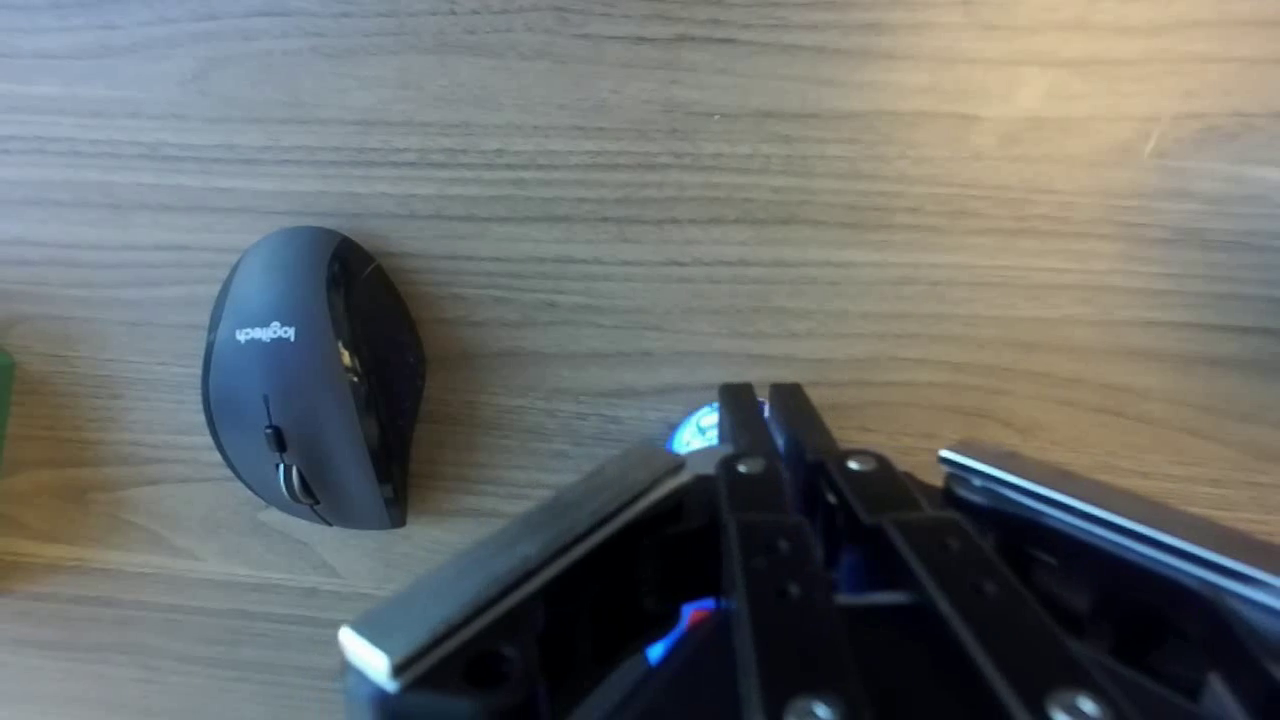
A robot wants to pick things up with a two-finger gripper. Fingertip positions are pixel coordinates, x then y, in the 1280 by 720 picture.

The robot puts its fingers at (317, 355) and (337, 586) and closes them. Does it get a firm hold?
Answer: No

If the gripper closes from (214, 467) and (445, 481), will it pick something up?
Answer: Yes

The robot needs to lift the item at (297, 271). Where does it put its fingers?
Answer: [[205, 324], [450, 368]]

